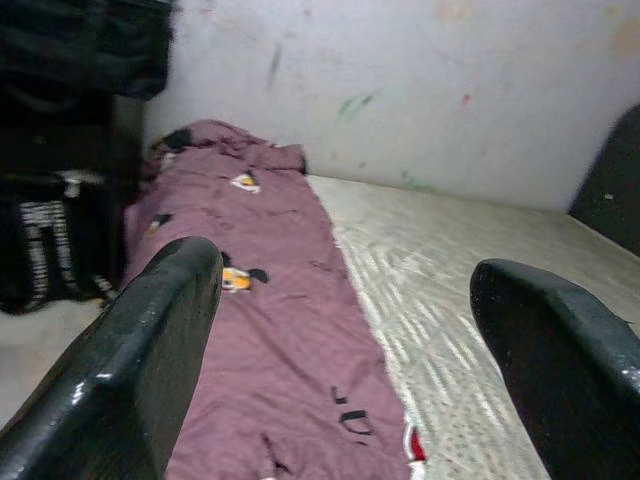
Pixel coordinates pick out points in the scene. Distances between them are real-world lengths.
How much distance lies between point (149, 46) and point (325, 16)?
2.050ft

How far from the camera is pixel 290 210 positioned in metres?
1.116

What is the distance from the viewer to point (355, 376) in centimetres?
62.8

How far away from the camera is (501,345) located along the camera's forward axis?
0.290ft

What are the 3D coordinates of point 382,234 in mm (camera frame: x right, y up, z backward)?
(179, 9, -1198)

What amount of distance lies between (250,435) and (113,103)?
0.847m

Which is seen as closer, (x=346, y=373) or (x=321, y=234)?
(x=346, y=373)

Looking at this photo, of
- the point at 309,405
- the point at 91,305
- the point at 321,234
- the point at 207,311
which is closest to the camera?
the point at 207,311

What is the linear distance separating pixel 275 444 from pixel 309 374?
18.8 cm

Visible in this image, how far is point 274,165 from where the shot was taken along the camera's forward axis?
1360 millimetres

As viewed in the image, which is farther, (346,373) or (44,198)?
(44,198)

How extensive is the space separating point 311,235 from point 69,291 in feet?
2.397

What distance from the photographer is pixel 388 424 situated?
558mm

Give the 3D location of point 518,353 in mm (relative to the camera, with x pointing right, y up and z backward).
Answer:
(40, -23, -81)

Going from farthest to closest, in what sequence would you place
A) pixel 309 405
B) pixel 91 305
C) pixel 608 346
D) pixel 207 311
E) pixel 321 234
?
pixel 91 305, pixel 321 234, pixel 309 405, pixel 207 311, pixel 608 346

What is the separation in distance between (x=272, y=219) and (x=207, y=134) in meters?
0.476

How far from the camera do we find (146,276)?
76 millimetres

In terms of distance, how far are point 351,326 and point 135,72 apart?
75.8 centimetres

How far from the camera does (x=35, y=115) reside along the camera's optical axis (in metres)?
0.939

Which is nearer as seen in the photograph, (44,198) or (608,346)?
(608,346)

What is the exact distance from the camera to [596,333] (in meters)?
0.065

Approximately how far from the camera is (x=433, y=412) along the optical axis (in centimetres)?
64.2

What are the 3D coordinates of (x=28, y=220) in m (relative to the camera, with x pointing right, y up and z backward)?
(-0.759, 0.044, -1.050)
